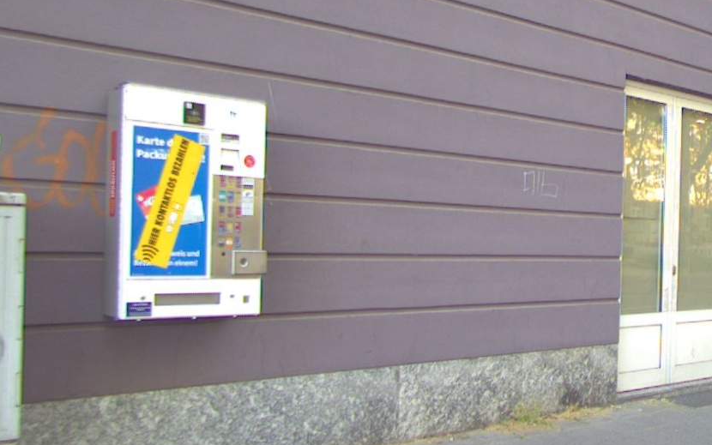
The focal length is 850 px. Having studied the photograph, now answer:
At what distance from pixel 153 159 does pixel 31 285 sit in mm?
752

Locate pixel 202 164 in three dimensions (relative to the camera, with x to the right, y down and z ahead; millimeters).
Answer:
(-699, -262, 4239)

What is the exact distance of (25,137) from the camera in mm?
4117

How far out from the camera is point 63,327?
4211 mm

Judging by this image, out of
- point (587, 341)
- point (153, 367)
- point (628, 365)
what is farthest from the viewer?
point (628, 365)

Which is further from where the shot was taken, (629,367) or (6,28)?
(629,367)

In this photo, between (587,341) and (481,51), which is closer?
(481,51)

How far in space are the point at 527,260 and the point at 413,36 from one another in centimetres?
164

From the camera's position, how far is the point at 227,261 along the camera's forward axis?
14.1ft

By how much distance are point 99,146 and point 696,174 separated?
4.96 metres

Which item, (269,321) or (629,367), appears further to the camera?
(629,367)

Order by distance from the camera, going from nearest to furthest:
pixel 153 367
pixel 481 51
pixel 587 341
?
pixel 153 367 → pixel 481 51 → pixel 587 341

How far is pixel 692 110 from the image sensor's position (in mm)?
7028

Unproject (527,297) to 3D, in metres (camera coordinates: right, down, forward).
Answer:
(1.17, 0.50, 5.72)

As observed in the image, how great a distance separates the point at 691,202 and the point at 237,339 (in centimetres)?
431

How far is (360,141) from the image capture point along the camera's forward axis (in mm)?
5029

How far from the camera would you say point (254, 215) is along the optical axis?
14.4ft

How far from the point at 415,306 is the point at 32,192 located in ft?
7.11

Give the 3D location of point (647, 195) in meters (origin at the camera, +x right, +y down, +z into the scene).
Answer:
(2.37, -0.22, 6.69)

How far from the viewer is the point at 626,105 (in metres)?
6.22

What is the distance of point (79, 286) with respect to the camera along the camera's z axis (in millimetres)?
4234

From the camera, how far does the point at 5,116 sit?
4062 millimetres

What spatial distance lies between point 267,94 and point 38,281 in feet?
4.64
